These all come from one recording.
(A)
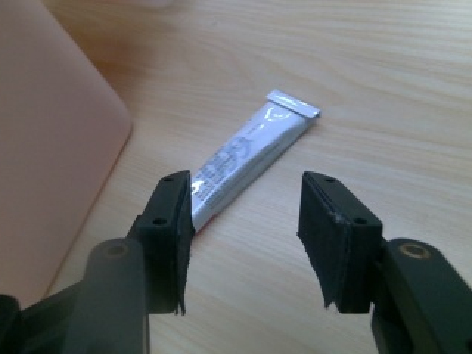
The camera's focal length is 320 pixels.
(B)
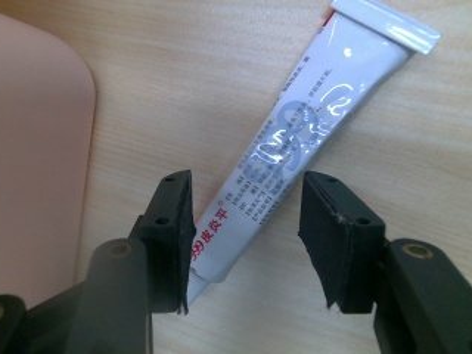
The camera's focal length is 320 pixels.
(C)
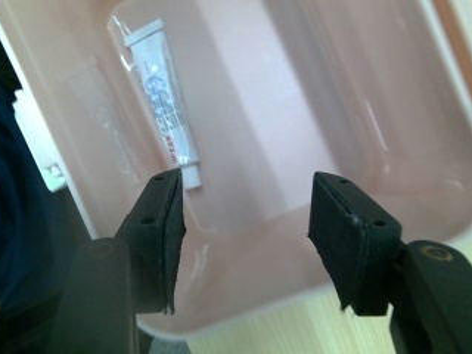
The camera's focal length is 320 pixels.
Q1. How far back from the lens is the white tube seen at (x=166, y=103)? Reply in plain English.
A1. Its depth is about 0.240 meters.

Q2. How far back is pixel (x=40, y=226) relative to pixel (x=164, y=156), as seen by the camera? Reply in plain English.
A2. Around 0.057 meters, I think.

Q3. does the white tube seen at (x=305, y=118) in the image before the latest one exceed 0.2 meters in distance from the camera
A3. No.

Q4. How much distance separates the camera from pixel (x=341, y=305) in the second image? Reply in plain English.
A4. It's about 0.076 meters away.

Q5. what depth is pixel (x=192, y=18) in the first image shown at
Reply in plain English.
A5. That's 0.249 meters.

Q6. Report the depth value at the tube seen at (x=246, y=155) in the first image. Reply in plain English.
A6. The tube seen at (x=246, y=155) in the first image sits about 0.178 meters away.

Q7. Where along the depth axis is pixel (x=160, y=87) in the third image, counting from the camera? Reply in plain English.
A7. Its depth is about 0.240 meters.

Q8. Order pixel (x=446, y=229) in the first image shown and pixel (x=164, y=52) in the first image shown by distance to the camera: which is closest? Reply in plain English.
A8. Pixel (x=446, y=229) in the first image shown, by the look of it.

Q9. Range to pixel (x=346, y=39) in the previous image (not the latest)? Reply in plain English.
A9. About 0.109 meters.

